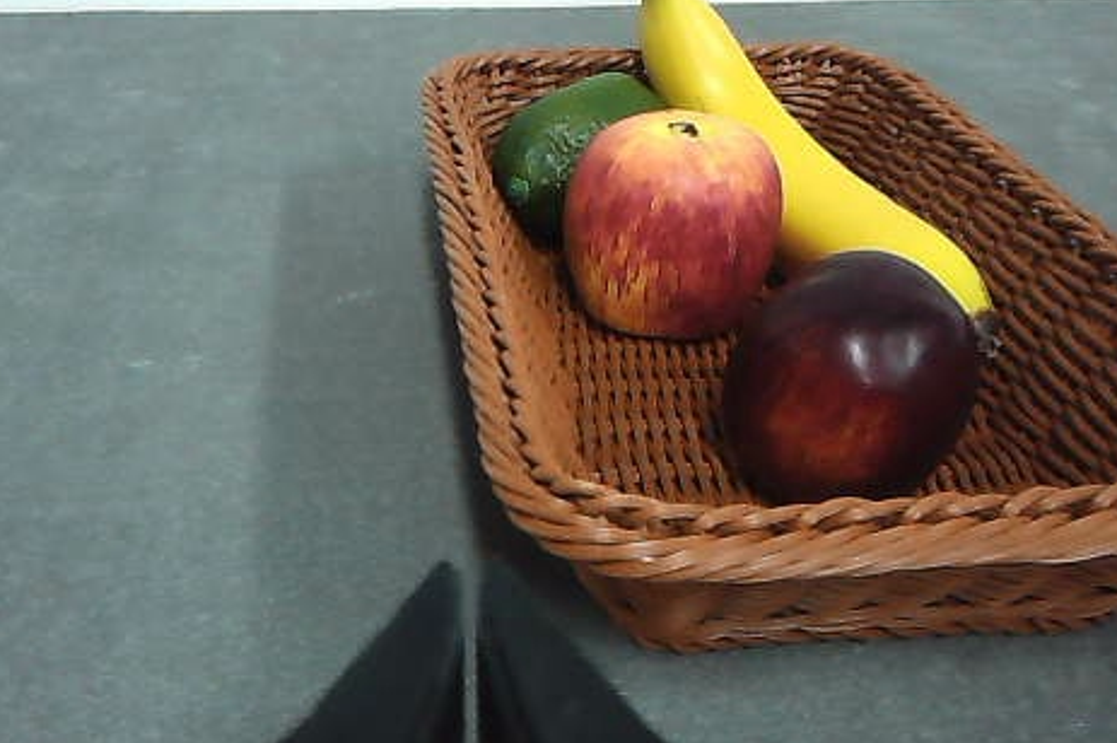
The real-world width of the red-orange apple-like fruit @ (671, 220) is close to 0.065 m.
